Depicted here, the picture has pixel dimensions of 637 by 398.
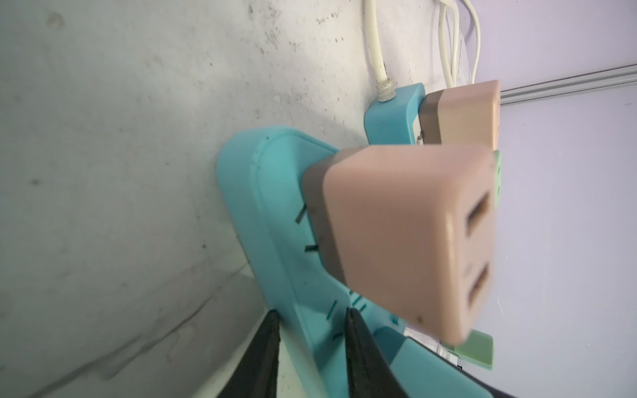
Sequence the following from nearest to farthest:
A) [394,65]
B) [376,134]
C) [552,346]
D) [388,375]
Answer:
[388,375], [376,134], [394,65], [552,346]

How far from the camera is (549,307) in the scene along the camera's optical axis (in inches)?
21.52

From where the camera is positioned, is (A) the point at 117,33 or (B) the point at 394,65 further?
(B) the point at 394,65

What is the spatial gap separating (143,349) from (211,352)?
0.025 meters

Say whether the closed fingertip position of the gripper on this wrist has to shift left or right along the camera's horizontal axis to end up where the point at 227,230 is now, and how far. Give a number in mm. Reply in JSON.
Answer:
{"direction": "left", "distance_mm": 33}

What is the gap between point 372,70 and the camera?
0.173 meters

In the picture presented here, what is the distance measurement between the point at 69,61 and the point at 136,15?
22 mm

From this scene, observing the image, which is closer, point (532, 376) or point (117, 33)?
point (117, 33)

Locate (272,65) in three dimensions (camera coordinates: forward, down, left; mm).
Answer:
(102, -56, 18)

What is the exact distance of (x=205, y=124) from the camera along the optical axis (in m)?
0.081

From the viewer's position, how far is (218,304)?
0.288 feet

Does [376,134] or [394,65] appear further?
[394,65]

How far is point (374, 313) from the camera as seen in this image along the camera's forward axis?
0.106m

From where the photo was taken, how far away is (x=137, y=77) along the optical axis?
0.217 ft

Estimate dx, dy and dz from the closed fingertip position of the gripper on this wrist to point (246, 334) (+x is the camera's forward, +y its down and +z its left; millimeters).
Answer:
(4, 6, 28)

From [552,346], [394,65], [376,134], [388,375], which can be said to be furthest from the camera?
[552,346]

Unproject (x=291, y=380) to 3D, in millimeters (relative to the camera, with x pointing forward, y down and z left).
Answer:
(120, 93, 11)

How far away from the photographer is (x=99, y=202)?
2.41 inches

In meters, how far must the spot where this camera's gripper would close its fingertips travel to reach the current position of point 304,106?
0.098

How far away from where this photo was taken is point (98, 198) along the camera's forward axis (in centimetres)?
6.1

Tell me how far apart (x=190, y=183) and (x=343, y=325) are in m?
0.079

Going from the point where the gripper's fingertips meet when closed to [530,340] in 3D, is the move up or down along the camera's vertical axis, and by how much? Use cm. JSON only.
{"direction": "down", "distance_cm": 28.8}

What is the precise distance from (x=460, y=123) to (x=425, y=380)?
142 millimetres

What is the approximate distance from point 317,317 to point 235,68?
0.315ft

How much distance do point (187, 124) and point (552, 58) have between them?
0.804 metres

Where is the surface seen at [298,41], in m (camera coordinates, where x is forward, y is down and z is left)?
(0.113, -0.073, 0.007)

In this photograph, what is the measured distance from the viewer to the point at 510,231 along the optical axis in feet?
2.001
